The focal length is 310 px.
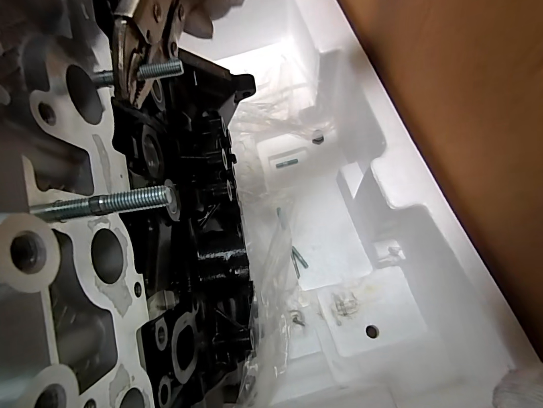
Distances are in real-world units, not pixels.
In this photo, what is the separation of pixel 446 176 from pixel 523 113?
113 mm

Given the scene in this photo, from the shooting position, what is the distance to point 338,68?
20.92 inches

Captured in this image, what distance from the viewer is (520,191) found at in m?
0.285

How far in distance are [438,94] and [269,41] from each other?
0.368m

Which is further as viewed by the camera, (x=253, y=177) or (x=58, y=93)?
(x=253, y=177)

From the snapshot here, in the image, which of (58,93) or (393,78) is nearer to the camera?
(58,93)

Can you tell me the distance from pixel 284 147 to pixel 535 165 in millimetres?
420

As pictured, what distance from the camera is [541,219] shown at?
270 mm

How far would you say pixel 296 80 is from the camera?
609mm

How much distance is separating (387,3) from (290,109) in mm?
225

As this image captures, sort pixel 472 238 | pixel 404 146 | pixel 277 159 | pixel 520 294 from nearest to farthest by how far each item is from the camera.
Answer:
pixel 520 294 → pixel 472 238 → pixel 404 146 → pixel 277 159

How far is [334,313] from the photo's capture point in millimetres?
480

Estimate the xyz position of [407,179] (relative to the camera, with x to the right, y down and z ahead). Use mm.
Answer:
(171, -29, 395)

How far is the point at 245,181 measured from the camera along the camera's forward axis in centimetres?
56.8

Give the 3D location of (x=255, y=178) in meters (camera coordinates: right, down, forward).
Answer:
(-0.029, -0.045, 0.575)

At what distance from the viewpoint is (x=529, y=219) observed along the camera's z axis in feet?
0.921

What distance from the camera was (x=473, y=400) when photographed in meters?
0.368

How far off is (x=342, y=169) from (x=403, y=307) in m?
0.252

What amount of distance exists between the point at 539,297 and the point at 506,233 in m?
0.065

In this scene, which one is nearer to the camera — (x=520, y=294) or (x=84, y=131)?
(x=84, y=131)

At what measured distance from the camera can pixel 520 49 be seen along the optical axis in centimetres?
25.9

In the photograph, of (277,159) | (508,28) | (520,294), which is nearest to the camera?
(508,28)

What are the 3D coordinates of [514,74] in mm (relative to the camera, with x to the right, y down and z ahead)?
(204, -107, 269)
